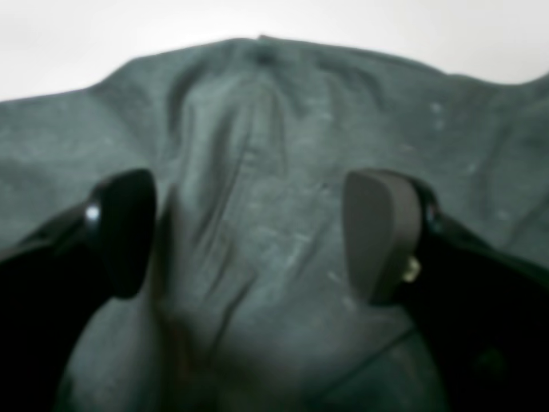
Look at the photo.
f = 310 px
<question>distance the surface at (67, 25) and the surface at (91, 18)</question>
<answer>12 mm.</answer>
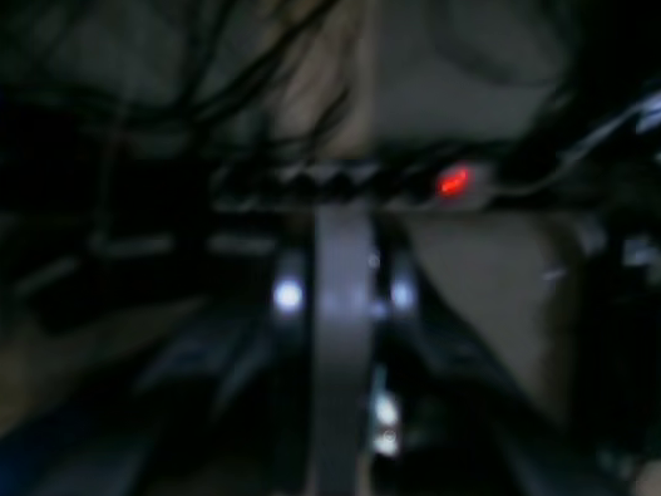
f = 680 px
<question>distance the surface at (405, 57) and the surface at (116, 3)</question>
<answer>356 mm.</answer>
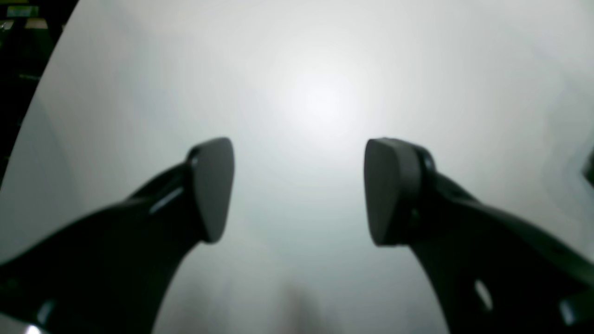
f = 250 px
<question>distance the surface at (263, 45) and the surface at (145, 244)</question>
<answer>262 mm.</answer>
